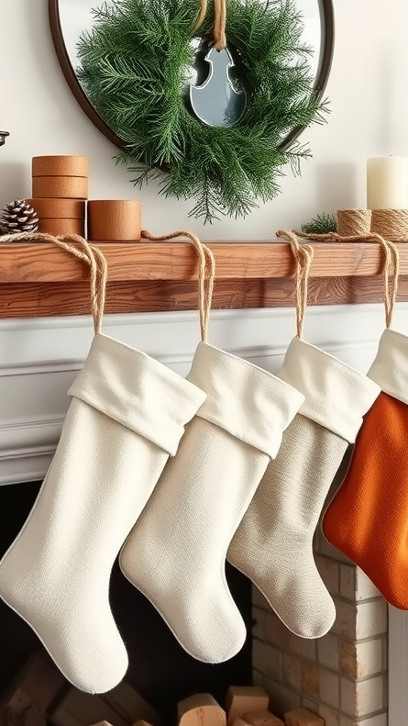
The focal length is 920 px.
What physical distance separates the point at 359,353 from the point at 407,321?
114 millimetres

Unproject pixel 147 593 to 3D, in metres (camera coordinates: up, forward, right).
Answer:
(-0.31, 1.25, -0.08)

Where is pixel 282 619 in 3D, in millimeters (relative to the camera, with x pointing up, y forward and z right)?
(-377, 1354, 116)

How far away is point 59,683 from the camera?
5.25ft

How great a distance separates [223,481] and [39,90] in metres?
0.63

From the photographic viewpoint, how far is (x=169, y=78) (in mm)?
1334

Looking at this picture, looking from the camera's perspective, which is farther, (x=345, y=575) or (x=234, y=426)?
(x=345, y=575)

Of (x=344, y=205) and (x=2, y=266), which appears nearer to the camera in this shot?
(x=2, y=266)

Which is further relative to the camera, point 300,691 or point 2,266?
point 300,691

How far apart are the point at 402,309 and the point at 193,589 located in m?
0.65

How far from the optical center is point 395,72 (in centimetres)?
168

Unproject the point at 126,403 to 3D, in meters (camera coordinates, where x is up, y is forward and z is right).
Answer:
(-0.05, 1.18, -0.10)

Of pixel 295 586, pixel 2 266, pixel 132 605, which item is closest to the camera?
pixel 2 266

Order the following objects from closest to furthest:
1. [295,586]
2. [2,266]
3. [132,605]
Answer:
1. [2,266]
2. [295,586]
3. [132,605]

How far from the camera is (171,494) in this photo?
1.26 m

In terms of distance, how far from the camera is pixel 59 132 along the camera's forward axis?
4.46ft

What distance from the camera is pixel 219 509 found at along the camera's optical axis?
1.24m

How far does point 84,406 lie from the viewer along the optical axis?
47.0 inches

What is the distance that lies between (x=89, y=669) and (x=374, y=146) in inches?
41.1

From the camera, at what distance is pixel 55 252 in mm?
1147

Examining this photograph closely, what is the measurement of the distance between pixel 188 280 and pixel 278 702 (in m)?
0.97

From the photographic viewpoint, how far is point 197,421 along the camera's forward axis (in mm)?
1264

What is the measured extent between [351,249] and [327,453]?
0.31 m
